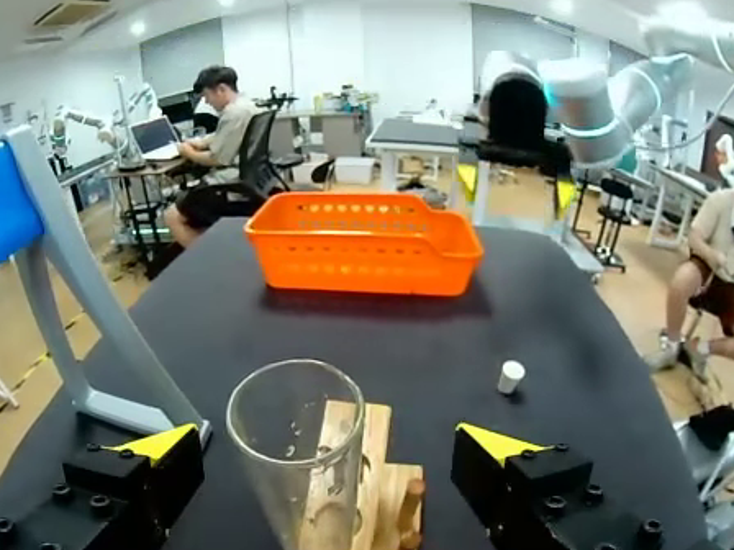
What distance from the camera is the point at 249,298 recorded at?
16.88 inches

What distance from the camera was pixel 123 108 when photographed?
212.5cm

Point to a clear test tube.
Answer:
(300, 473)

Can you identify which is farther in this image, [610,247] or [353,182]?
[353,182]

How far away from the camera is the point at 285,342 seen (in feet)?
1.182

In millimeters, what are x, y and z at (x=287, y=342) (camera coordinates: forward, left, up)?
(360, 84, -73)

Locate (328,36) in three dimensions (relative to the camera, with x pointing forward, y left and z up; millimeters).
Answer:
(4071, 424, 3401)

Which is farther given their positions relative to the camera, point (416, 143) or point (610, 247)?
point (610, 247)

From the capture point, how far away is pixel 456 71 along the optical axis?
14.088 feet

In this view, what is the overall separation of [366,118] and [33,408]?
401.9 cm

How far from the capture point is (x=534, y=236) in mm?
633

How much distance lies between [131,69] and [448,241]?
21.105 ft

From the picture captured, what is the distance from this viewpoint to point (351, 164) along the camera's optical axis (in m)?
3.442

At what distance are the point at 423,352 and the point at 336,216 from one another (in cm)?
26.7

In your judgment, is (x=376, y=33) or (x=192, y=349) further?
(x=376, y=33)

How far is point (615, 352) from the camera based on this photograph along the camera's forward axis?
0.350m

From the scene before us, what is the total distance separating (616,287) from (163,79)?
658.5 centimetres

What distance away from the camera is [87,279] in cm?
16.2
